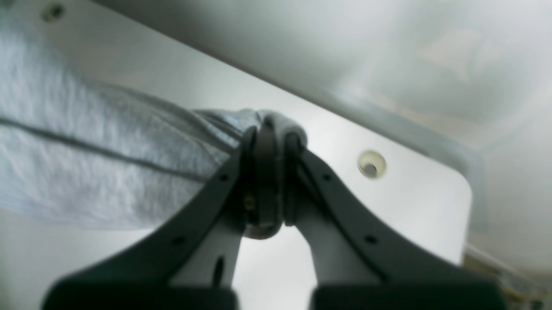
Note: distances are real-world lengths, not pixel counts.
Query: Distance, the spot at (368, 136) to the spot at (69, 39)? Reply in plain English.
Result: Straight-line distance, the spot at (368, 136) to the spot at (69, 39): 71.9 centimeters.
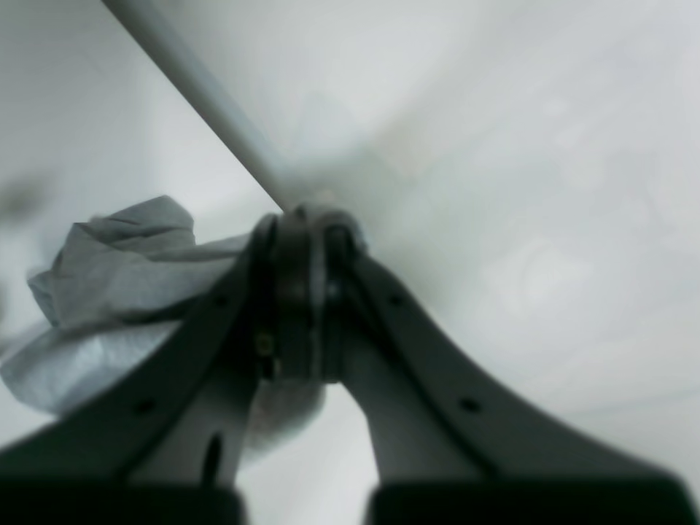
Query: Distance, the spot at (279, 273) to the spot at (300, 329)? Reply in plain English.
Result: Straight-line distance, the spot at (279, 273) to the spot at (300, 329): 1.4 centimeters.
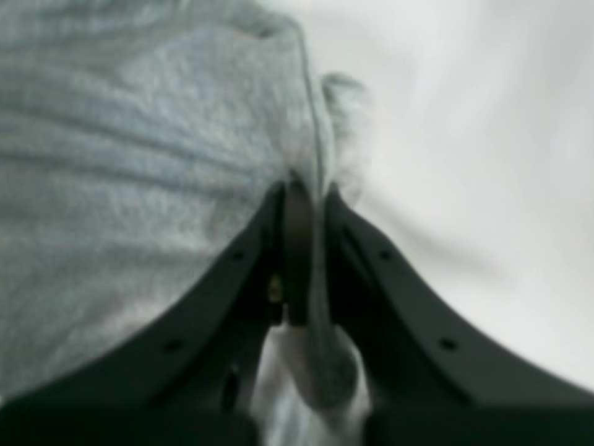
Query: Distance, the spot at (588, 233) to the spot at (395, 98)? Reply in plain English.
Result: Straight-line distance, the spot at (588, 233) to the spot at (395, 98): 11.0 centimeters.
